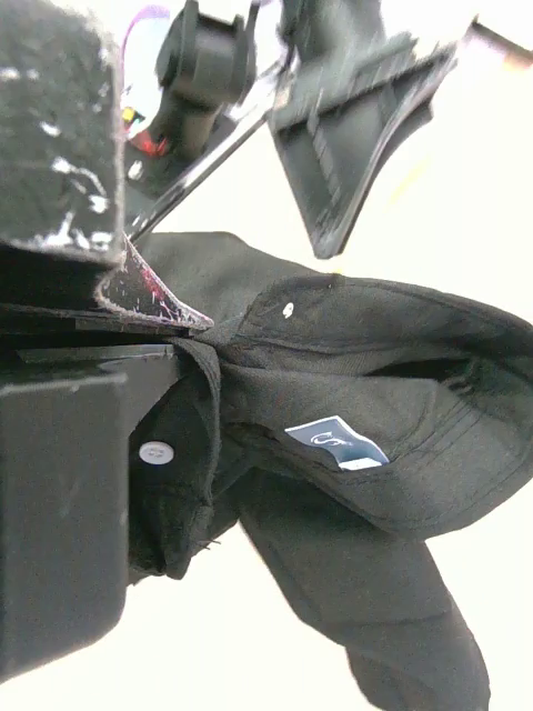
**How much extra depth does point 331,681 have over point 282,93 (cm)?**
9.9 cm.

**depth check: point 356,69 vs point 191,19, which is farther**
Point 191,19.

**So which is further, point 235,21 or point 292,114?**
Point 235,21.

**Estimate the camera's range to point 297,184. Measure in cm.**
24.7 cm.

